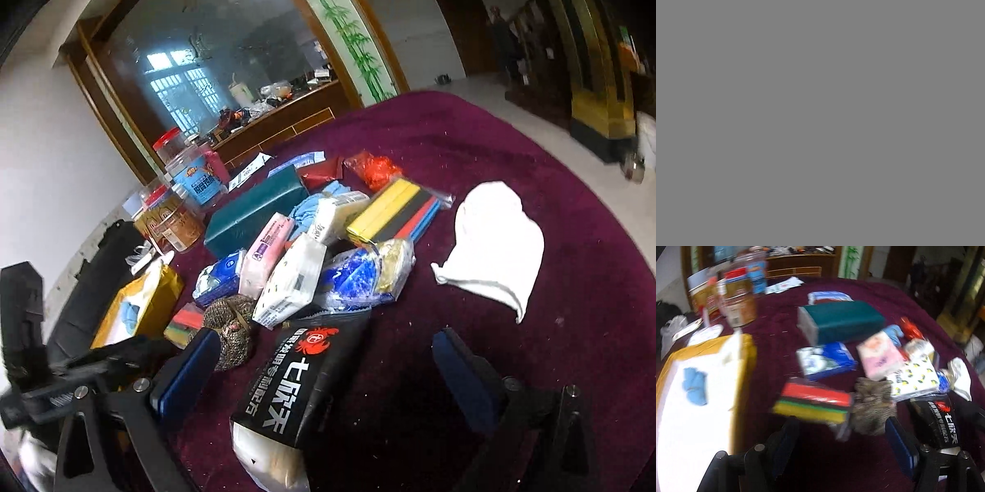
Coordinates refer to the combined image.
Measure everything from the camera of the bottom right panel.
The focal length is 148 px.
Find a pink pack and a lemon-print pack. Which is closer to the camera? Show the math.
Pink pack: pixel (879, 355), depth: about 20.5 cm
Lemon-print pack: pixel (915, 379), depth: about 18.4 cm
Compare the depths: 18.4 < 20.5
Answer: lemon-print pack
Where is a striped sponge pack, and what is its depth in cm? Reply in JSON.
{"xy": [813, 403], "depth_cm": 16.7}
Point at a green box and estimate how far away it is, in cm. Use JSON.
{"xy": [842, 319], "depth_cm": 22.8}
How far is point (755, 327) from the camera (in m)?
0.269
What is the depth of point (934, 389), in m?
0.174
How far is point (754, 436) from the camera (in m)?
0.144
